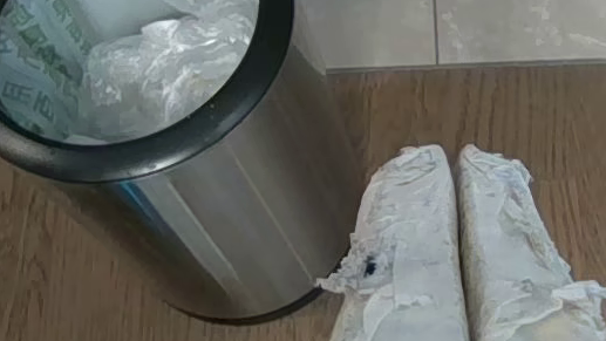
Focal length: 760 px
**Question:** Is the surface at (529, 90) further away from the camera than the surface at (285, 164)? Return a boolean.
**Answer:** True

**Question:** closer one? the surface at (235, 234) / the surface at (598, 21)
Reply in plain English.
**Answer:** That's the surface at (235, 234).

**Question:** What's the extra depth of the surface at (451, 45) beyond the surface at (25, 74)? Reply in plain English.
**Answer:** 30.0 cm more distance.

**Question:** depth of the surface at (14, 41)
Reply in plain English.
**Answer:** 49.5 cm, roughly.

